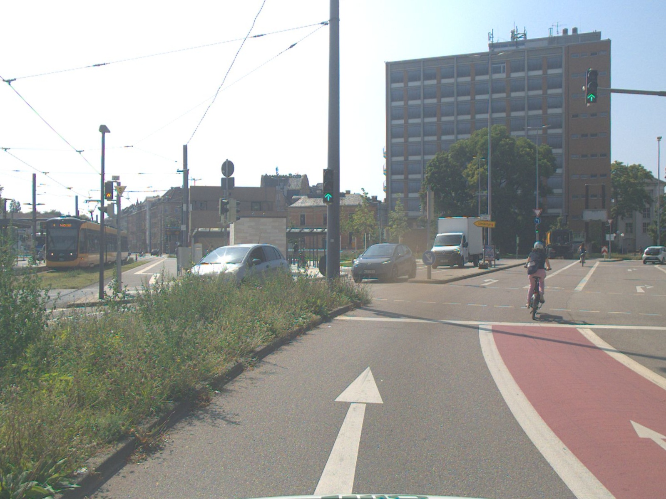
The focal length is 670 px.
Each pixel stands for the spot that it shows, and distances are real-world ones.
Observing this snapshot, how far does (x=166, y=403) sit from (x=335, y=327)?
6.60 meters

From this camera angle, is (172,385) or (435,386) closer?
(172,385)

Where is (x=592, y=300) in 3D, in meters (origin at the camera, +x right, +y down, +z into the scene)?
(7.35, 1.38, 18.95)

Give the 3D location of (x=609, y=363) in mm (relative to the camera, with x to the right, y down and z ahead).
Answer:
(3745, 1471, 9078)

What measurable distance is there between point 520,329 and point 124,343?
792 centimetres

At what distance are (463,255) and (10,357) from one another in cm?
3897

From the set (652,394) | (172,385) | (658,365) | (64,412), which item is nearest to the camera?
(64,412)

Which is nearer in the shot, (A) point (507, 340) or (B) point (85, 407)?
(B) point (85, 407)

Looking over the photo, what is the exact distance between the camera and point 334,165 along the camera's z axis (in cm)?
1702

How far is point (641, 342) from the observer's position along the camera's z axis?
11089 mm

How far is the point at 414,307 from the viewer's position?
1601cm

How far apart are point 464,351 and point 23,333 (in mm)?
5898

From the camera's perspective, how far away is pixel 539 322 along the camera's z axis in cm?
1355

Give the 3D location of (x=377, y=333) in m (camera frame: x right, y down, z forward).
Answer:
(0.76, 1.38, 11.61)

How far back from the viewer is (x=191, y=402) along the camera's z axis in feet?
20.3

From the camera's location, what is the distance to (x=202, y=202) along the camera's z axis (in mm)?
71728

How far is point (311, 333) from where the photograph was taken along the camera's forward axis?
444 inches

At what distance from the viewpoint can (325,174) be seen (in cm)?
1678

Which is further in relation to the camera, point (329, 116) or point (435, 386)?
point (329, 116)

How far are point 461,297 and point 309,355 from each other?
1077cm

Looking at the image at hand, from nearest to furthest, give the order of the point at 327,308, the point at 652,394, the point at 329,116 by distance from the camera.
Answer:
the point at 652,394 < the point at 327,308 < the point at 329,116

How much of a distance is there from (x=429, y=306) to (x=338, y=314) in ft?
10.7

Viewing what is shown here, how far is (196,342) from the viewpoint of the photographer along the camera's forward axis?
6.65 metres
